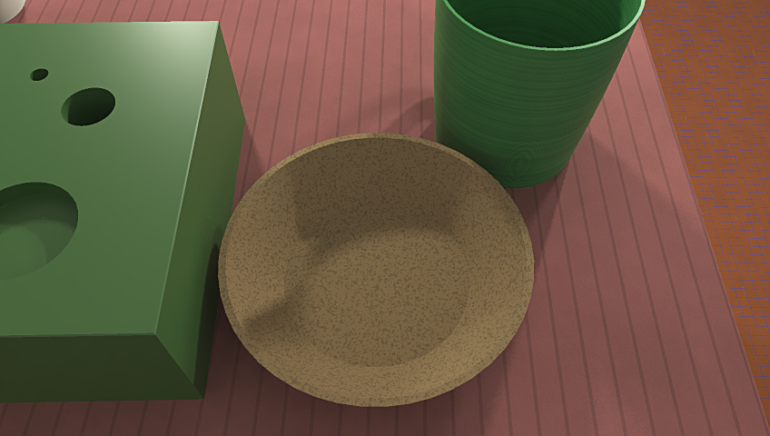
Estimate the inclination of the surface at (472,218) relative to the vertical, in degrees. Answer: 42
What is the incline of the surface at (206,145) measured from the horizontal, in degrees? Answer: 90
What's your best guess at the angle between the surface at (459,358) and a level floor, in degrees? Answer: 49
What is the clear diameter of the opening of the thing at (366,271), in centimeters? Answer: 13
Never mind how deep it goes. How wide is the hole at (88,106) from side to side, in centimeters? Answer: 2
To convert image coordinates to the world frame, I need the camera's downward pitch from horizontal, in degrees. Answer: 56
